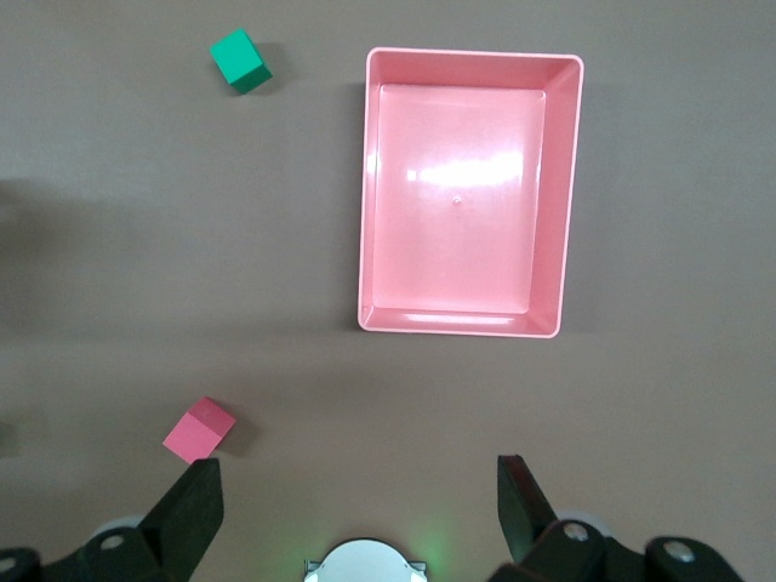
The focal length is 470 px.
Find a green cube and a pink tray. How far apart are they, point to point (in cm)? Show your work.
Green cube: at (238, 60), depth: about 56.8 cm
Pink tray: at (469, 133), depth: about 62.3 cm
Difference across the image: about 30.0 cm
Depth difference = 62.3 - 56.8 = 5.5 cm
Total distance = sqrt(difference across the image^2 + depth difference^2) = sqrt(30.0^2 + 5.5^2) = 30.5 cm
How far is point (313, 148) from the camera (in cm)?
63.0
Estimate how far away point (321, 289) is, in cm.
65.7
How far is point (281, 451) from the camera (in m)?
0.693
